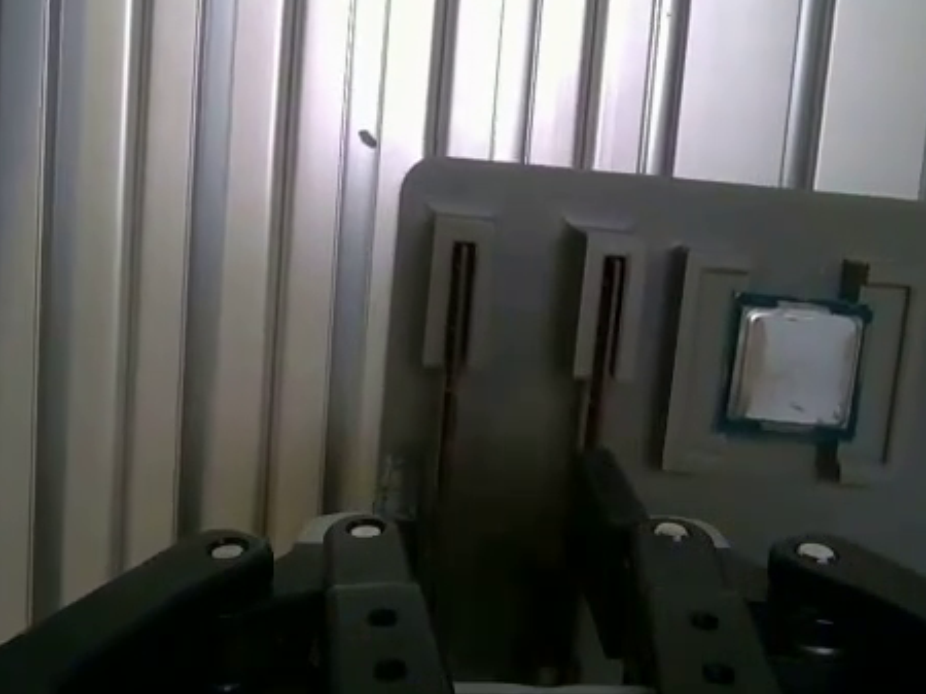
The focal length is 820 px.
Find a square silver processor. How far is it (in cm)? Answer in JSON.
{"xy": [797, 351], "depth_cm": 20.6}
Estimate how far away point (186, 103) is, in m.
0.21
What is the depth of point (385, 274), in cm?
21.9
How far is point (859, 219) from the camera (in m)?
0.21
